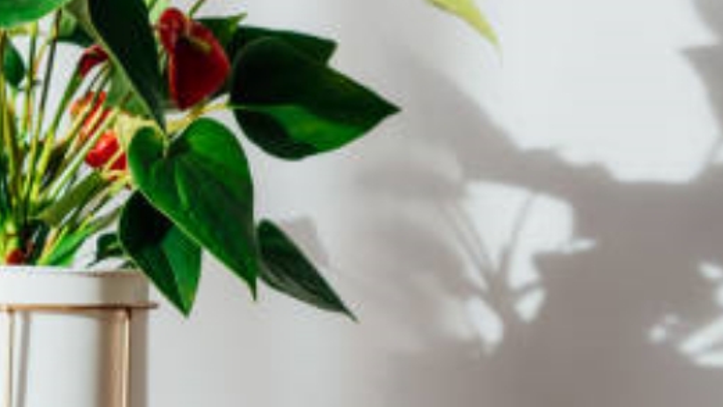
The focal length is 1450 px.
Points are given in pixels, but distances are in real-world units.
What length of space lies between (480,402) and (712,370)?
0.20 metres

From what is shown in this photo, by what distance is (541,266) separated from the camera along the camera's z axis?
4.04 ft

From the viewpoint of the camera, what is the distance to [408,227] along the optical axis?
3.99ft

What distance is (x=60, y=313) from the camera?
34.4 inches

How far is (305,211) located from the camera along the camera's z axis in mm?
1205

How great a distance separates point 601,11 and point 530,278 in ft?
0.77

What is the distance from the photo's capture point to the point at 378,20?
1.22m

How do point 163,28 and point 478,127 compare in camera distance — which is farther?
point 478,127

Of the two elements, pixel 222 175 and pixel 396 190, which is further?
pixel 396 190

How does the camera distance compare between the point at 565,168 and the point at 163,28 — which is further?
the point at 565,168

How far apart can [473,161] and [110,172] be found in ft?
1.35

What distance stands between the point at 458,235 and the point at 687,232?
0.20 meters

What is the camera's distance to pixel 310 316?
120 cm

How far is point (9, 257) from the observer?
900mm

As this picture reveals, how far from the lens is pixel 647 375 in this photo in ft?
4.06

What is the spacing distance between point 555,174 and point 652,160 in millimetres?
84

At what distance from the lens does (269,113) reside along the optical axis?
89cm

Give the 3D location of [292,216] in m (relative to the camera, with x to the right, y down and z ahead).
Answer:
(-0.06, 0.01, 1.20)

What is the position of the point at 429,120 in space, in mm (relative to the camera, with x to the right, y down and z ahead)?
(57, -70, 1223)

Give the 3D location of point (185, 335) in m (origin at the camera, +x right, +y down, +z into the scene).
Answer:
(-0.14, 0.11, 1.19)

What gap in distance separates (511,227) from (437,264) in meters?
0.07
